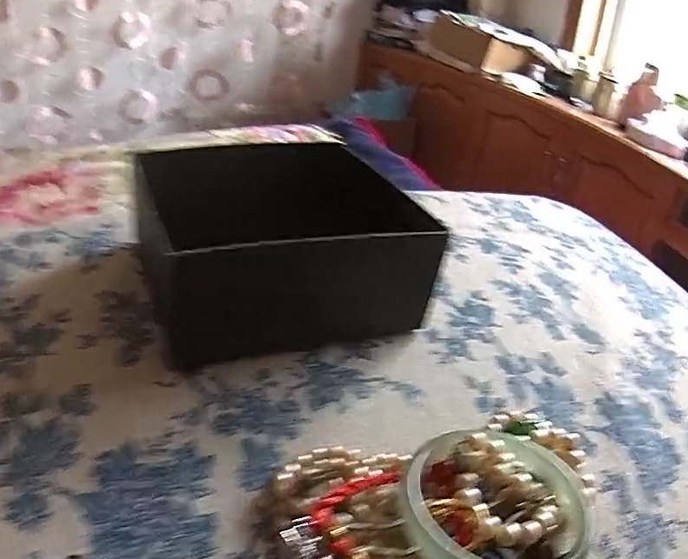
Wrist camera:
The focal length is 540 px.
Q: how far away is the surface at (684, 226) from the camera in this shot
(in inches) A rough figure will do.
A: 46 inches
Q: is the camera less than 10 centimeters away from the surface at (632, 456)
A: nope
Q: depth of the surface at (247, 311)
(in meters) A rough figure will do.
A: 0.21 meters
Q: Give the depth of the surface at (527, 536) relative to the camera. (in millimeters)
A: 151 millimeters
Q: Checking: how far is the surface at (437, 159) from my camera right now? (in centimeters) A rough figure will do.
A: 194 centimeters
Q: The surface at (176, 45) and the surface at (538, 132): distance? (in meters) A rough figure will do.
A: 1.33 meters
